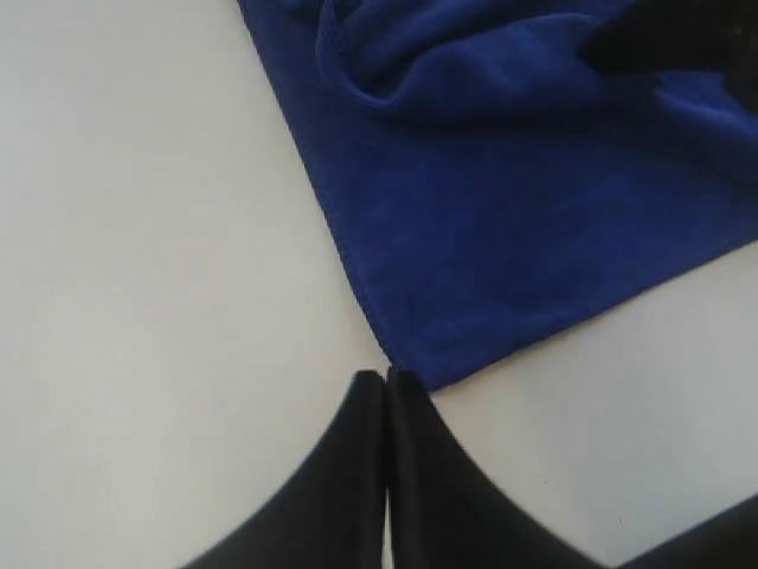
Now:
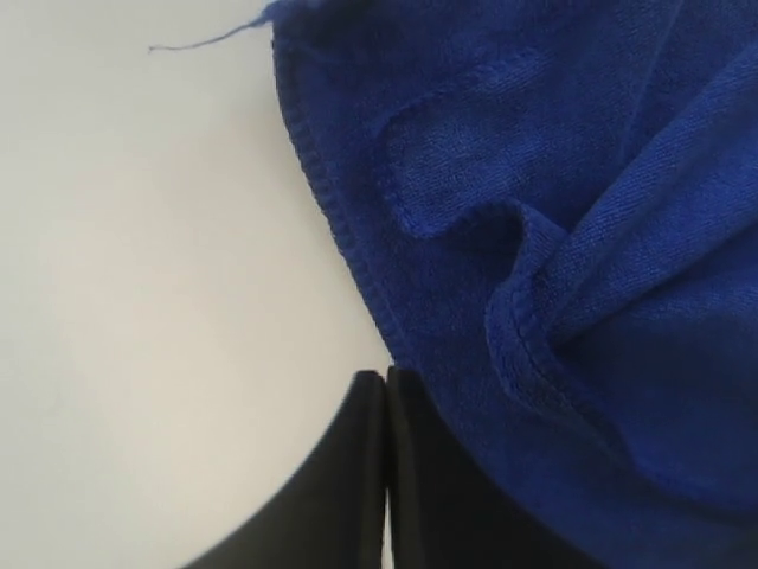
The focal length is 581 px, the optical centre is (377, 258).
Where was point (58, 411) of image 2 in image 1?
[53, 133]
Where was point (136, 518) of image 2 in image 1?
[92, 210]
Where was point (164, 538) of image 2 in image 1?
[108, 226]
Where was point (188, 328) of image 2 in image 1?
[142, 91]
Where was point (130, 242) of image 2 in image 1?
[114, 36]
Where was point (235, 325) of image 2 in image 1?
[172, 92]
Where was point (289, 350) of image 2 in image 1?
[206, 111]
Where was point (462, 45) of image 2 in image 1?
out of view
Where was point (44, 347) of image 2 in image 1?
[51, 93]
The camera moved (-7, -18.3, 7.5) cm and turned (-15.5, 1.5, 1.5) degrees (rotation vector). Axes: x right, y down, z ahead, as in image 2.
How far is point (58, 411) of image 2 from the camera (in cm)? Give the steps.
Same point in image 1: (53, 133)
Lens distortion: small
With the camera's turn undone = (53, 133) rotated by (15.5, -1.5, -1.5) degrees = (-8, -40)
Shift in y = -40 - 411 = -451 px
Pixels from centre = -40 - 258 = -298 px
Depth = (focal length × move down - pixels from centre × move ahead) / shift = (581 × (-18.3) - (-298) × 7.5) / (-451) = (-10632.3 - (-2235)) / (-451) = -8397.3 / (-451) = 18.6 cm
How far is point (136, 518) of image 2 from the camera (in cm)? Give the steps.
Same point in image 1: (92, 210)
Lens distortion: small
With the camera's turn undone = (92, 210) rotated by (15.5, -1.5, -1.5) degrees = (51, 51)
Shift in y = 51 - 518 = -467 px
Pixels from centre = 51 - 258 = -207 px
Depth = (focal length × move down - pixels from centre × move ahead) / shift = (581 × (-18.3) - (-207) × 7.5) / (-467) = (-10632.3 - (-1552.5)) / (-467) = -9079.8 / (-467) = 19.4 cm
